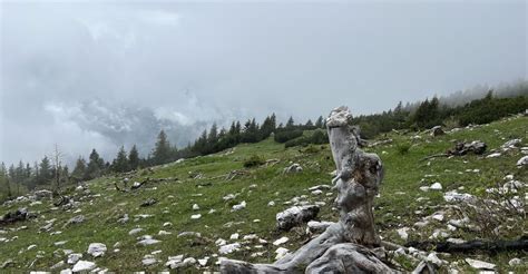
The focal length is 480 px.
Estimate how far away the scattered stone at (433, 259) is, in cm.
831.2
